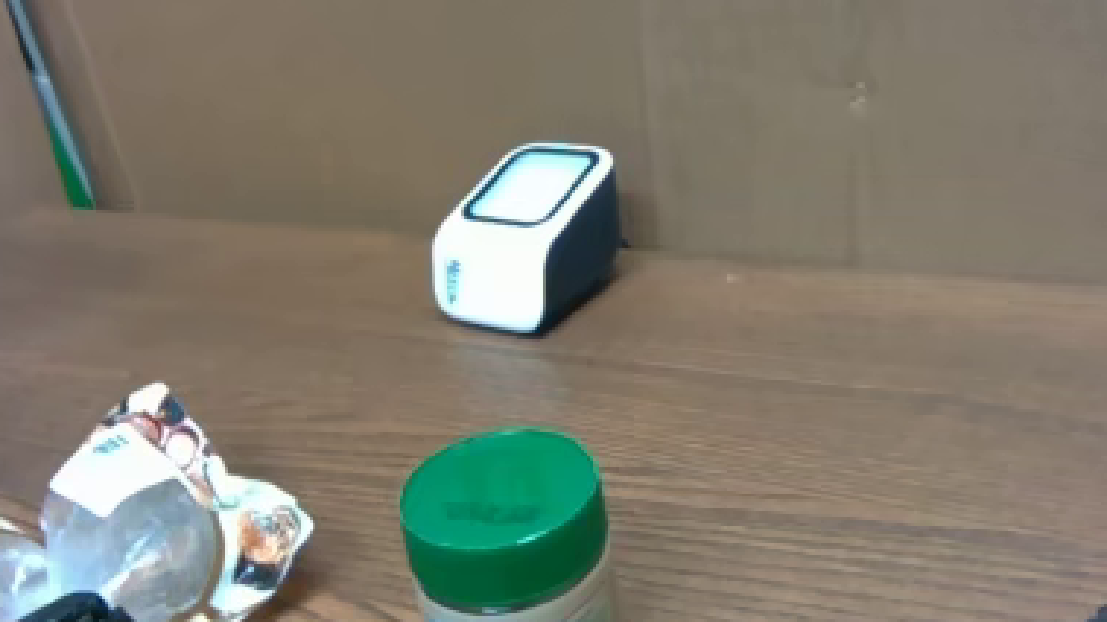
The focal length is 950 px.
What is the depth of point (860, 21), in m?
0.581
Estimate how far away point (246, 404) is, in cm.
56.0
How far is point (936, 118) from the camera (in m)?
0.586
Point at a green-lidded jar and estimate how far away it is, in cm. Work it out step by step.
Position in the image: (500, 497)
Endpoints: (422, 601), (609, 567)
Size in pixels = sqrt((609 - 422)^2 + (601 - 567)^2) = 190 px
Real size ≈ 6.0 cm
Distance from the camera = focal length * real size / size in pixels = 950 * 6.0 / 190 = 30.0 cm
